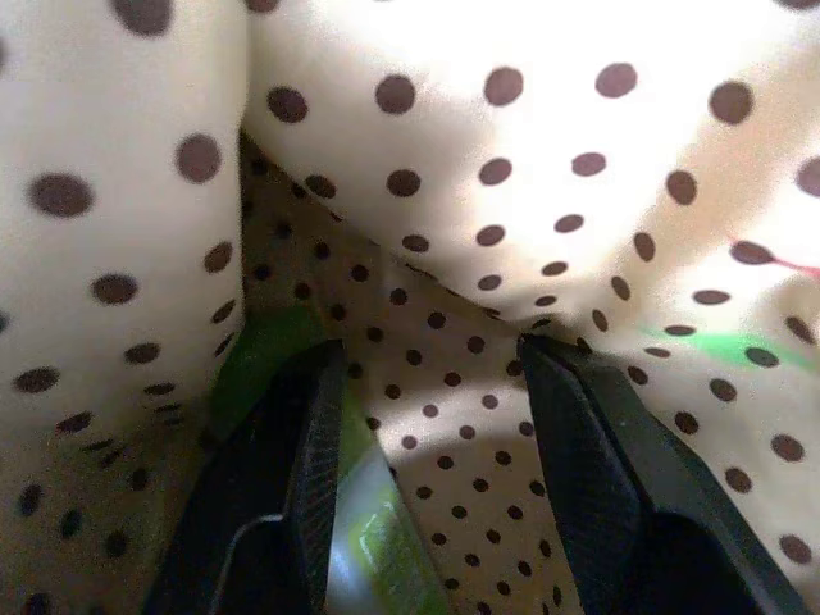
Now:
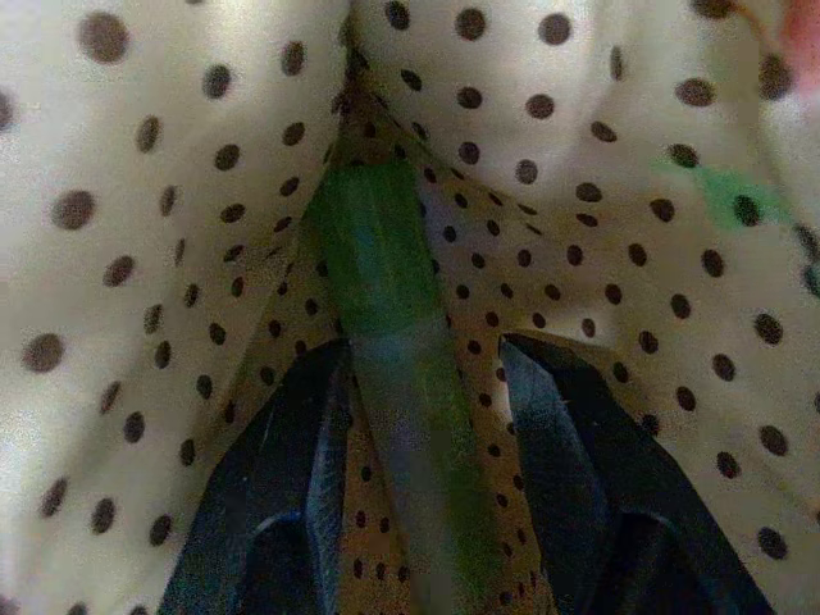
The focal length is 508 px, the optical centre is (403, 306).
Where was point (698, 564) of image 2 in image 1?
on the gripper
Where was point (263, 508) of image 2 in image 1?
on the gripper
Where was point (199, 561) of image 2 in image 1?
on the gripper
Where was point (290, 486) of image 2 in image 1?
on the gripper
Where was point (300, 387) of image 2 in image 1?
on the gripper
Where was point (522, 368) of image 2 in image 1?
on the gripper
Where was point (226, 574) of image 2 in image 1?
on the gripper
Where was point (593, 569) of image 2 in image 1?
on the gripper
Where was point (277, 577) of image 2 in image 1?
on the gripper
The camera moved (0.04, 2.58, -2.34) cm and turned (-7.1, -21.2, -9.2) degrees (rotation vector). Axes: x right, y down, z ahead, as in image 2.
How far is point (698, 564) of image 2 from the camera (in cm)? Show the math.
Same point in image 1: it moves with the camera, so can't triangulate
Estimated depth ≈ 5.6 cm
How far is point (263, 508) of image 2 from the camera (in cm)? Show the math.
Same point in image 1: it moves with the camera, so can't triangulate
Estimated depth ≈ 6.1 cm
